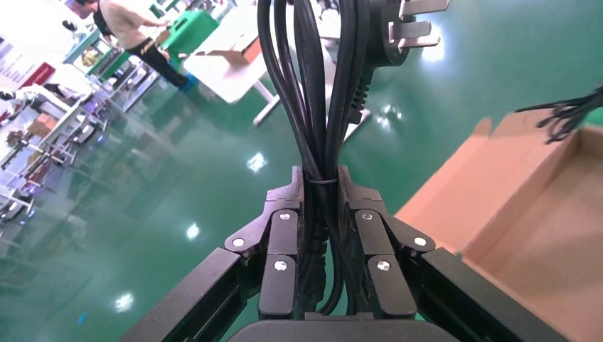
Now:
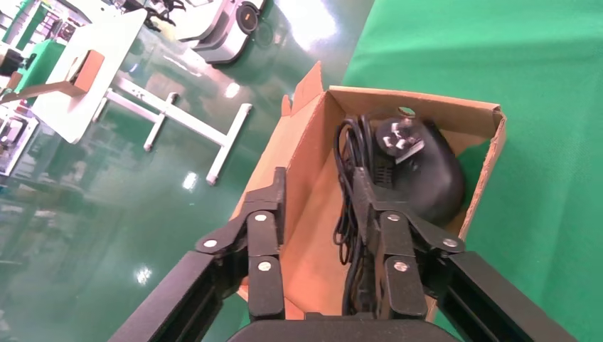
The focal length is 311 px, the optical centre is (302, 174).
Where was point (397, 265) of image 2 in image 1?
on the gripper
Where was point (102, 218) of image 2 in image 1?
[195, 172]
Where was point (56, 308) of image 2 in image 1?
[137, 234]
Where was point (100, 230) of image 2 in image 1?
[191, 181]
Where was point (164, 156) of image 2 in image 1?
[266, 135]
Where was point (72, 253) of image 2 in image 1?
[161, 193]
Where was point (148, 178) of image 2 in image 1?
[246, 150]
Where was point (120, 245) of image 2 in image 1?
[206, 199]
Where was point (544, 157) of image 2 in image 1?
out of view
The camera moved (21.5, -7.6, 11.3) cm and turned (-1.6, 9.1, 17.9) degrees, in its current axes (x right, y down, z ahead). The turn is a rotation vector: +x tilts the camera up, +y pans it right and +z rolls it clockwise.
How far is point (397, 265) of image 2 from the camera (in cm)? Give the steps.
In image 1: it moves with the camera, so can't triangulate
Depth by eye ≈ 9.5 cm
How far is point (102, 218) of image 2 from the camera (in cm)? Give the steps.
In image 1: (195, 172)
Lens distortion: small
With the camera's turn undone = (195, 172) rotated by (1.6, -9.1, -17.9) degrees = (141, 206)
Disparity in x = 141 − 102 = 39 px
Pixels from centre = 141 − 302 = -161 px
Depth = (focal length × move right − pixels from centre × move ahead) ÷ disparity = (311 × 21.5 − (-161) × 11.3) ÷ 39 = (6686.5 − (-1819.3)) ÷ 39 = 8505.8 ÷ 39 = 218.1 cm
